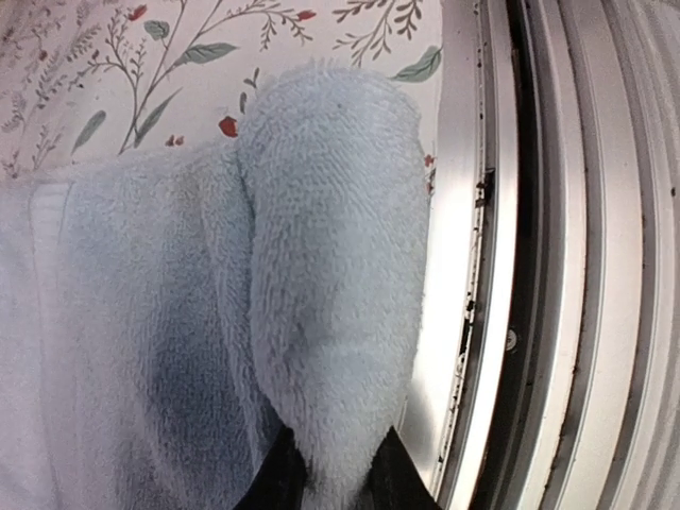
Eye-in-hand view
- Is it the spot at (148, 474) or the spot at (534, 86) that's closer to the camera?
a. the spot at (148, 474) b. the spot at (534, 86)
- a
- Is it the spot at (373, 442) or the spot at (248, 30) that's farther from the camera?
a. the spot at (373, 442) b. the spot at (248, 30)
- b
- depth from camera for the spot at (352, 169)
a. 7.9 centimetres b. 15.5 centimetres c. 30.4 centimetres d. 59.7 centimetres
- a
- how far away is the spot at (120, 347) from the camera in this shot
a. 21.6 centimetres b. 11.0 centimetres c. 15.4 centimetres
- b
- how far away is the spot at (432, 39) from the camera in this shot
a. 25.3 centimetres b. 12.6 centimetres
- b
